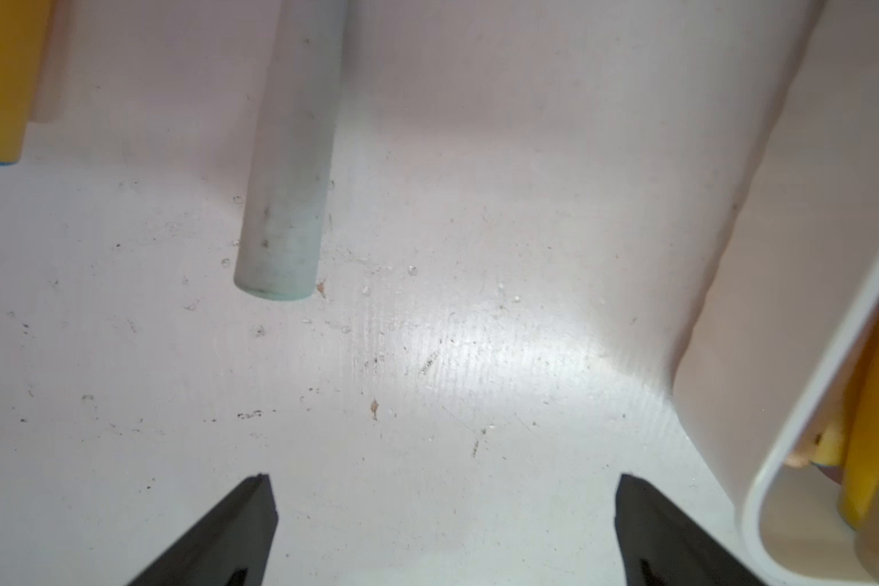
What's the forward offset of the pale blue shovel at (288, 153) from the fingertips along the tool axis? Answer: 0.057 m
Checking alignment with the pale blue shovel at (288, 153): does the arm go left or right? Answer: Left
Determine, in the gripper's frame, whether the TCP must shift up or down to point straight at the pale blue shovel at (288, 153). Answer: Up
